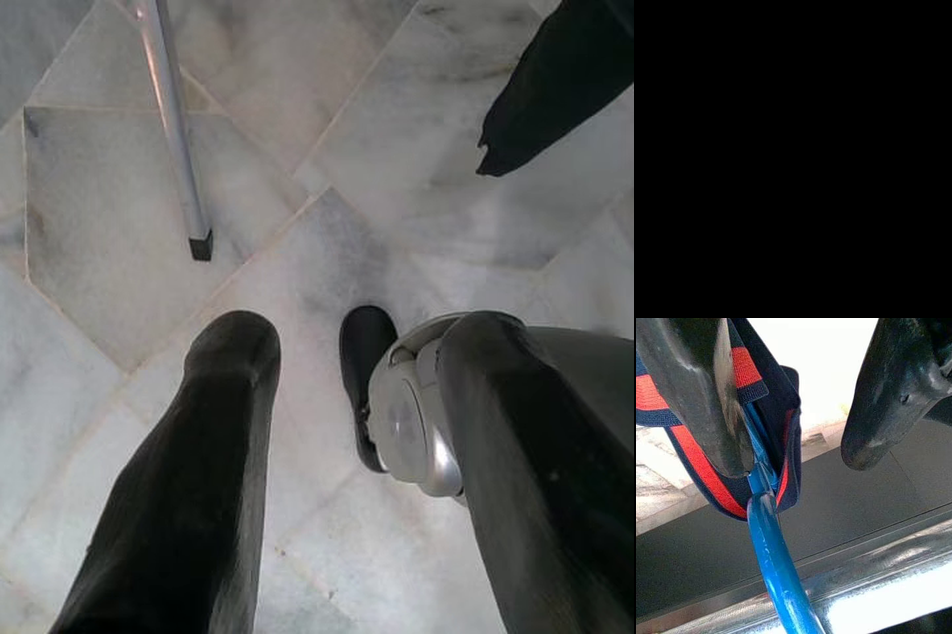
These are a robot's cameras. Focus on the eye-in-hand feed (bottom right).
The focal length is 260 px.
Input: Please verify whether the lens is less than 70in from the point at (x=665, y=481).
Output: Yes.
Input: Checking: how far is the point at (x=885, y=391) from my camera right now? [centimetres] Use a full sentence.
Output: Along the camera's viewing axis, the point at (x=885, y=391) is 6.5cm out.
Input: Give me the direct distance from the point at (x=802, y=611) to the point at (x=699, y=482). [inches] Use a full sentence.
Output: The point at (x=802, y=611) and the point at (x=699, y=482) sit about 3.4in from each other.
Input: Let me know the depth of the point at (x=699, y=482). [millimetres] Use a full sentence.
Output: The z-distance from the camera to the point at (x=699, y=482) is 137mm.
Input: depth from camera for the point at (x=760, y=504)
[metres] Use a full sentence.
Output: The point at (x=760, y=504) appears at a camera distance of 0.098m.
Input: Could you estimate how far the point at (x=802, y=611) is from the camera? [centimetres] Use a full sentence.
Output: The estimated depth of the point at (x=802, y=611) from the camera is 7.9cm.
